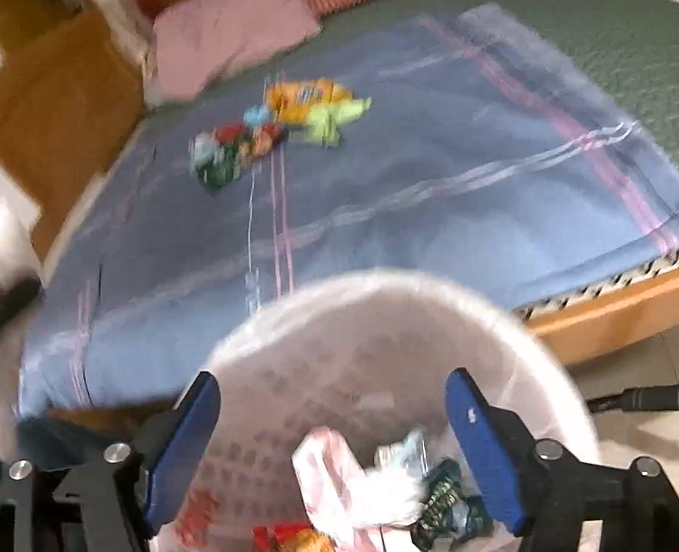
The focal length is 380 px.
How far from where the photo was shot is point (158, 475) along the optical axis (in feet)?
0.225

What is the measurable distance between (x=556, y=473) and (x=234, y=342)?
24.4cm

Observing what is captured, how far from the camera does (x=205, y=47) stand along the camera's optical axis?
889mm

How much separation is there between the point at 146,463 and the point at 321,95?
0.503 meters

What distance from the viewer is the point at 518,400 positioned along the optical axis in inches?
6.45

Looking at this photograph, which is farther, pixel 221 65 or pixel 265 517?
pixel 221 65

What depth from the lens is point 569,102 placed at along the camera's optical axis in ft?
1.166

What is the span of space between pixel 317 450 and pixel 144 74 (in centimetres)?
134.1

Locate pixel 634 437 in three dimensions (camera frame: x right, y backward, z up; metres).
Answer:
(0.444, -0.396, -0.241)

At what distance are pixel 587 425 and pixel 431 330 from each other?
112 millimetres

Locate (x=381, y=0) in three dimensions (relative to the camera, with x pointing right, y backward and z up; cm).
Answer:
(12.8, -90.5, 82.9)

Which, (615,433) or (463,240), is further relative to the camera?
(615,433)

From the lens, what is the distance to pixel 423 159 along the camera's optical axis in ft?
1.270

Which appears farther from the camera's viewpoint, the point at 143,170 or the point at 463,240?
the point at 143,170

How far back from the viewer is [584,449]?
0.388 ft

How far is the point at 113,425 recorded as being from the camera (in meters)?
0.425

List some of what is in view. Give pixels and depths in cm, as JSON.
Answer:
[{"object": "bin", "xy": [555, 371], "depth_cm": 14.6}]

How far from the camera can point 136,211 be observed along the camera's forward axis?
2.022 ft
